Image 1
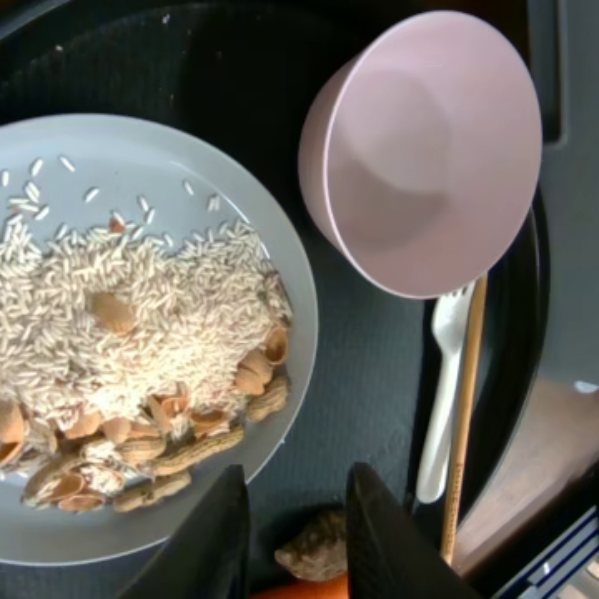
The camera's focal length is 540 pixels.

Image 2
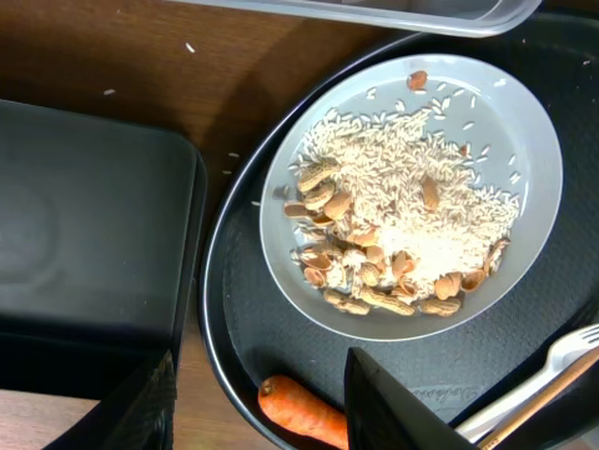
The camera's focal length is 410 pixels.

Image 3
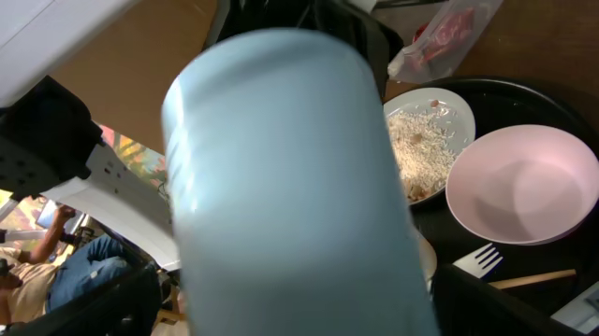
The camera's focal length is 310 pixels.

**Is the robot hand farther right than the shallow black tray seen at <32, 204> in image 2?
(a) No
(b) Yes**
(b)

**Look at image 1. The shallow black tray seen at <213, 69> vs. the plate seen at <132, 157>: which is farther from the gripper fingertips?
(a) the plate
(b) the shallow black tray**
(b)

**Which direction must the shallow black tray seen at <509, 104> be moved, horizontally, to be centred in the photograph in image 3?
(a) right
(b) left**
(b)

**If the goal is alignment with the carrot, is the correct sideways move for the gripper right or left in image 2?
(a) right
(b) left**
(a)

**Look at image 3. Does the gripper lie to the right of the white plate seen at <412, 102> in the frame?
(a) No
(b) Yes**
(a)

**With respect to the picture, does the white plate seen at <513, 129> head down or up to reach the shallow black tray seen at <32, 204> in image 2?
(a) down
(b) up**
(a)

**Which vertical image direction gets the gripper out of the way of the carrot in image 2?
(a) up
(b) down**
(a)

